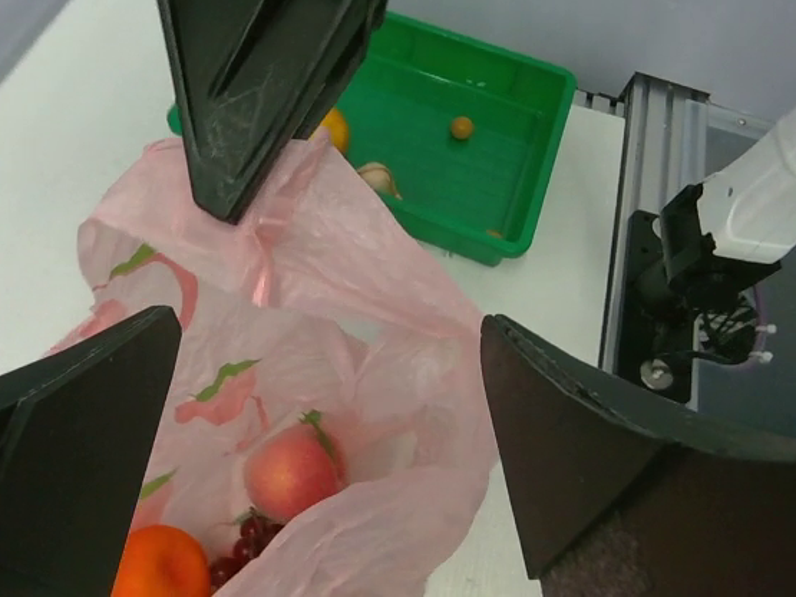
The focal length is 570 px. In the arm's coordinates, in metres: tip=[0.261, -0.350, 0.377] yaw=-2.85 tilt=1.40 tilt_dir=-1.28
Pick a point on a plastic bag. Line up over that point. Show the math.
Plastic bag: at (314, 267)
Spot straight below the gripper: (319, 493)
Offset right in the picture ≈ -0.005 m
Offset up in the picture ≈ 0.026 m
Picture right, in the arm's axes = (cos(yaw), sin(yaw)) = (cos(-2.85), sin(-2.85)) = (-0.958, -0.287)
Picture up, in the arm's axes = (-sin(yaw), cos(yaw)) = (0.287, -0.958)
Move = offset right · picture right + offset up · picture up = -0.005 · (-0.958, -0.287) + 0.026 · (0.287, -0.958) = (0.012, -0.023) m
Goal = tip + move = (0.261, -0.350) + (0.012, -0.023) = (0.273, -0.373) m
Distance to move = √(0.012² + (-0.023)²) = 0.026 m
Lined up before moving (within 0.02 m)? 0.026 ≥ 0.02, so no
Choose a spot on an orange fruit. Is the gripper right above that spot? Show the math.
Orange fruit: at (165, 564)
Spot straight below the gripper: (319, 493)
Offset right in the picture ≈ -0.094 m
Offset up in the picture ≈ -0.056 m
Picture right, in the arm's axes = (cos(yaw), sin(yaw)) = (cos(-2.85), sin(-2.85)) = (-0.958, -0.287)
Picture up, in the arm's axes = (-sin(yaw), cos(yaw)) = (0.287, -0.958)
Move = offset right · picture right + offset up · picture up = -0.094 · (-0.958, -0.287) + (-0.056) · (0.287, -0.958) = (0.074, 0.081) m
Goal = tip + move = (0.261, -0.350) + (0.074, 0.081) = (0.335, -0.269) m
Distance to move = √(0.074² + 0.081²) = 0.110 m
Lined up (within 0.02 m)? 0.110 ≥ 0.02, so no
